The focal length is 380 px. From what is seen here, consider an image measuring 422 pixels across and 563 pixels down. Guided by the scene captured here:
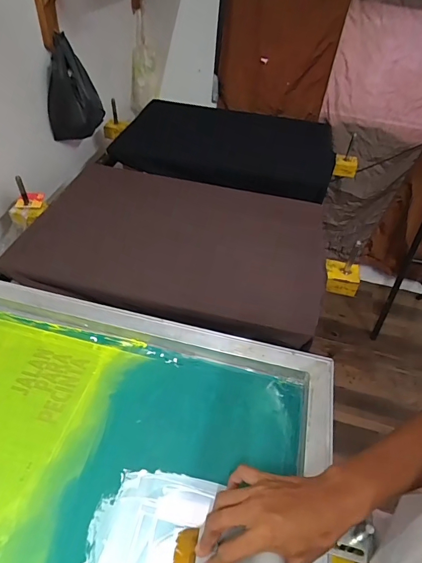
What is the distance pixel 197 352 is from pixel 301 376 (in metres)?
0.164

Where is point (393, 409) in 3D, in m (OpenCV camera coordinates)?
(0.731, 0.513, 1.507)

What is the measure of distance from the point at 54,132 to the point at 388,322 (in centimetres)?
162.3

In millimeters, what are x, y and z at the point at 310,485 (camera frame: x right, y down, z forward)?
(103, 209, 386)

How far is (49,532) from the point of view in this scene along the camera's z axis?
0.422m

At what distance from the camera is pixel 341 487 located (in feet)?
1.209

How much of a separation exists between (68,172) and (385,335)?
1.511m

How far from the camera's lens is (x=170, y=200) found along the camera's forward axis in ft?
3.179

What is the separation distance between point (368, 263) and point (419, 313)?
35.2 cm

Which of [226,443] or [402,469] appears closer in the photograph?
[402,469]

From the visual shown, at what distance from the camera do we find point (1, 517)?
16.87 inches

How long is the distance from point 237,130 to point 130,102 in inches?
19.06

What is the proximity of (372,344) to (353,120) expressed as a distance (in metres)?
0.973

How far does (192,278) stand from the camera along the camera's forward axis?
2.937ft

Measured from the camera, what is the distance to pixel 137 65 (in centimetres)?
134.2

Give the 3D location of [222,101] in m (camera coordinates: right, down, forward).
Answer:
(0.050, -0.759, 1.591)

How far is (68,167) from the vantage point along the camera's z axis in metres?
1.122

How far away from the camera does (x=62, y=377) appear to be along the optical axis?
557mm

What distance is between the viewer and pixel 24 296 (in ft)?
2.048

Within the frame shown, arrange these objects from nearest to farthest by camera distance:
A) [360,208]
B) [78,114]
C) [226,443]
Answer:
[226,443]
[78,114]
[360,208]

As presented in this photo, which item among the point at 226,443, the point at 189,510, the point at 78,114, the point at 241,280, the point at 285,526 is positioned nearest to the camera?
the point at 285,526

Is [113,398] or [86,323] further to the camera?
[86,323]

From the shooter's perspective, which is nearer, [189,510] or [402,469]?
[402,469]
